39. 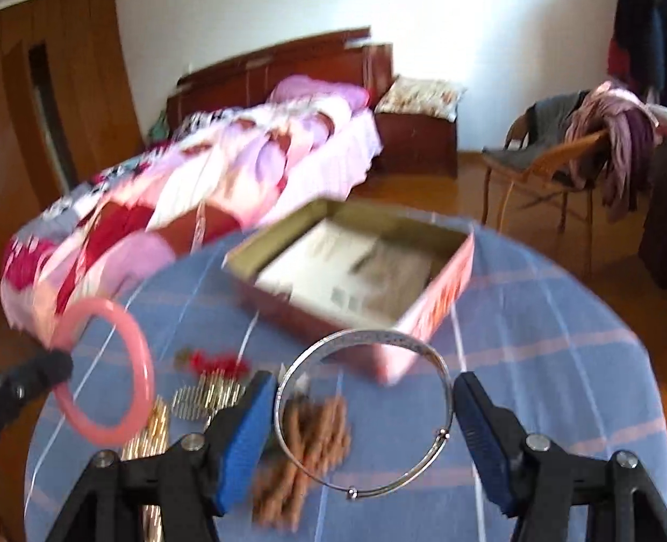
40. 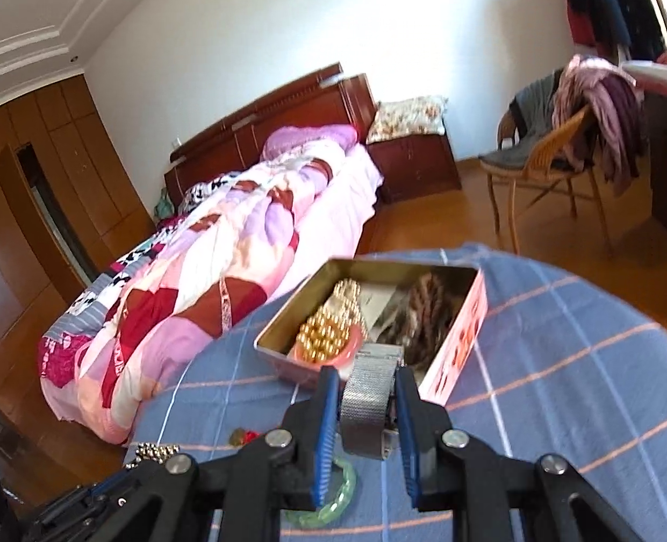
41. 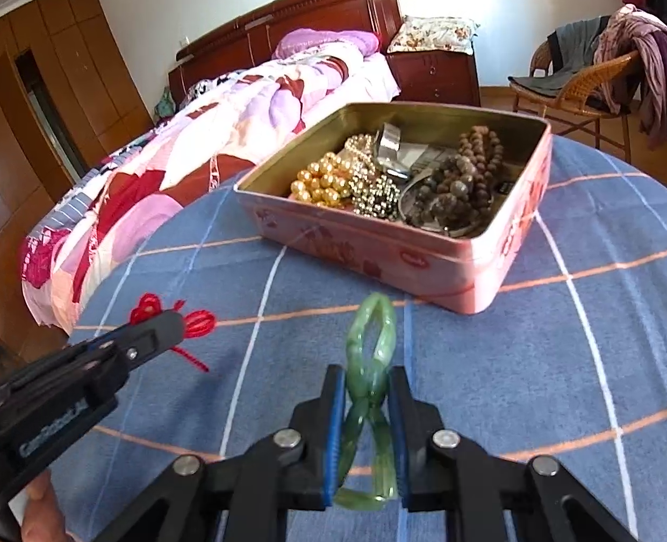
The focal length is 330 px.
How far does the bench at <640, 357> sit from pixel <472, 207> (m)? 0.13
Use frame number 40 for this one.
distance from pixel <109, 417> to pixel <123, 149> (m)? 3.30
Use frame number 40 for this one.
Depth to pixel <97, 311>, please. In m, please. 1.09
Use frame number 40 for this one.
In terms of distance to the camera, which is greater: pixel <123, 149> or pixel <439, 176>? pixel <123, 149>
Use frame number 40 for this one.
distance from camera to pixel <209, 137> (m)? 2.50
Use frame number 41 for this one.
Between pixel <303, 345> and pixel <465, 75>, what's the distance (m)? 2.00
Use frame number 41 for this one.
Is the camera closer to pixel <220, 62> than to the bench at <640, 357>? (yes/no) No
